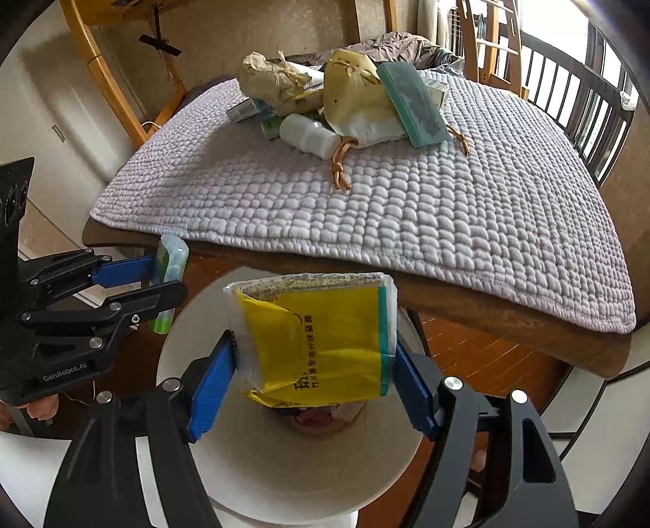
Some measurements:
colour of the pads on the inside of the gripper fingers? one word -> Blue
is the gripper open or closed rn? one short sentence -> It's closed on a plastic package.
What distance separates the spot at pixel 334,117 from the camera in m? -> Approx. 0.19 m.
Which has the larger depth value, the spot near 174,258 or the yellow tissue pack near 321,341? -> The spot near 174,258.
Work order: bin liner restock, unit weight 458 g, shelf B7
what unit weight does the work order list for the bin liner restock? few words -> 458 g
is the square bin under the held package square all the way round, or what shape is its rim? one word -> Round
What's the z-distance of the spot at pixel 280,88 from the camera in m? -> Approx. 0.19 m.
